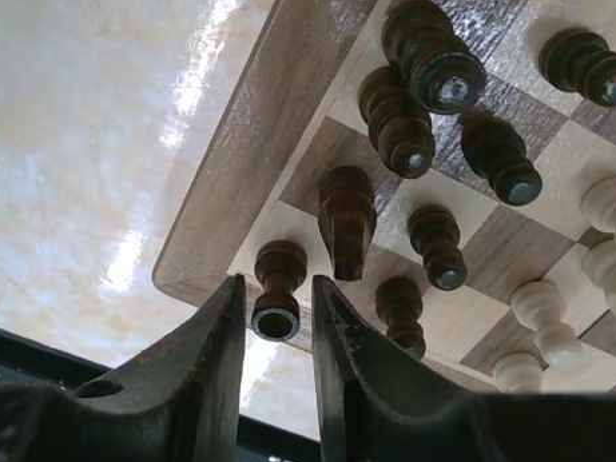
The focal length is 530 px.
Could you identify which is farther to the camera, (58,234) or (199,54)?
(58,234)

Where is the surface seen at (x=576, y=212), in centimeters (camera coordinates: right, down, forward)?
(8.2, -0.6, 16.1)

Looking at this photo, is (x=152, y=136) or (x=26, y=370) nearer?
(x=152, y=136)

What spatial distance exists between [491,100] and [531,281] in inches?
2.60

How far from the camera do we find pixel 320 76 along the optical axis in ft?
0.461

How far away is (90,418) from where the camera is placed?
0.134 ft

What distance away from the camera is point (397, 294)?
172mm

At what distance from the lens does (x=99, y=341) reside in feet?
0.755

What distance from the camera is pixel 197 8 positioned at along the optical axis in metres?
0.154

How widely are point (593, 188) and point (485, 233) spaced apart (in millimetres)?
33

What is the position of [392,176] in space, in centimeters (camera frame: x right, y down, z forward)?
(2.5, -1.6, 15.6)

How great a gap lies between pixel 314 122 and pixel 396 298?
0.064m

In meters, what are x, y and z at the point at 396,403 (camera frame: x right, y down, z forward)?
(0.011, 0.022, 0.067)

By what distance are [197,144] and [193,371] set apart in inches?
4.39

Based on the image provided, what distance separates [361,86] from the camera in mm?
141

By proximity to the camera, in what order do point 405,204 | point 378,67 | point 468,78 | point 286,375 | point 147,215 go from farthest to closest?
1. point 286,375
2. point 147,215
3. point 405,204
4. point 378,67
5. point 468,78

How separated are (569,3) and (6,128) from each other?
17.7 cm

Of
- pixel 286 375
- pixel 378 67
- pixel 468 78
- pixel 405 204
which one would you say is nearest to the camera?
pixel 468 78

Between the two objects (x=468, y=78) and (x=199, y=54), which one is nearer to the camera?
(x=468, y=78)

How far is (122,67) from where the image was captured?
0.164 metres

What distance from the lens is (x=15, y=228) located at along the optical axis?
0.198 m

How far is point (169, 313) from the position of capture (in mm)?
221

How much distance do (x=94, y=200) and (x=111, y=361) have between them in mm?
85
